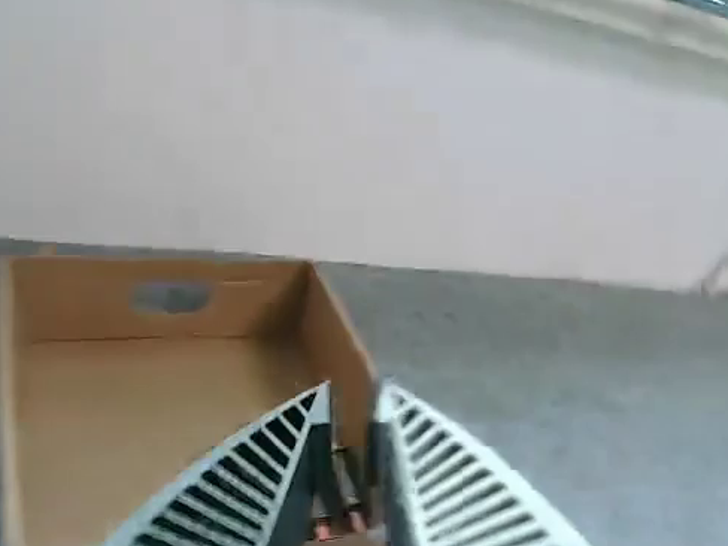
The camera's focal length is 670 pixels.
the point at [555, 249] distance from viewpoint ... 0.61 m
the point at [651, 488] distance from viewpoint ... 0.43 m
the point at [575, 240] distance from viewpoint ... 0.61 m
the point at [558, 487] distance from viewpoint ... 0.41 m
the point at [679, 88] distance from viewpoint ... 0.53 m
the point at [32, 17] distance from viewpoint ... 0.38 m
